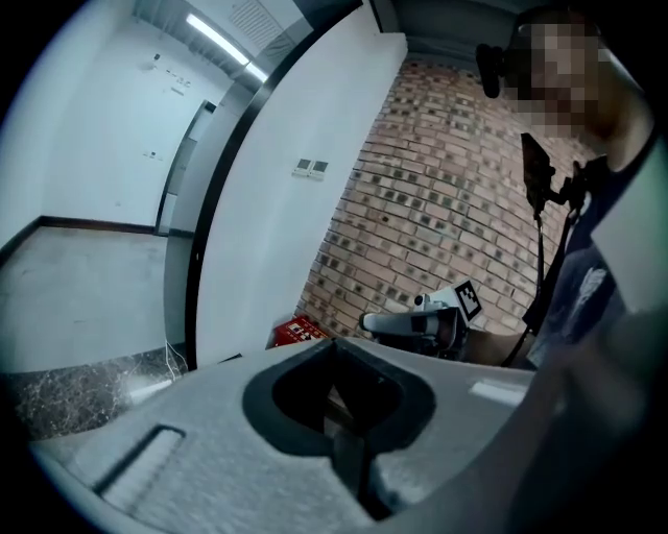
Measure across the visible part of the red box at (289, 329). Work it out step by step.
Physical size ≈ 23.9 cm
Endpoints: (272, 333), (318, 325)
Apparent size = sqrt((318 - 272)^2 + (333 - 325)^2) = 47 px
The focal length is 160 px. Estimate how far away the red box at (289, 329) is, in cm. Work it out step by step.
Depth = focal length * physical size / apparent size = 160 * 23.9 / 47 = 81.4 cm
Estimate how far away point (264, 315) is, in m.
0.776
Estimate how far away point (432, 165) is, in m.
0.622
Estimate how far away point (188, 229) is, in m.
0.448
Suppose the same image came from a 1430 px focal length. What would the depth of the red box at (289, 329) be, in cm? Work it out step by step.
Depth = focal length * physical size / apparent size = 1430 * 23.9 / 47 = 727.2 cm
